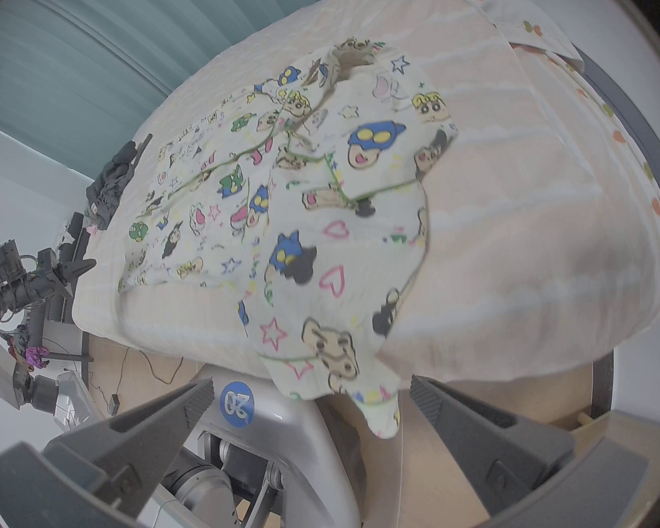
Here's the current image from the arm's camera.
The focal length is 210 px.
the point at (293, 198) camera depth:
20.3 cm.
3D distance between the point at (455, 420) and the point at (439, 426):
1.3 cm.
the point at (152, 174) distance from the point at (148, 355):
100.1 cm.
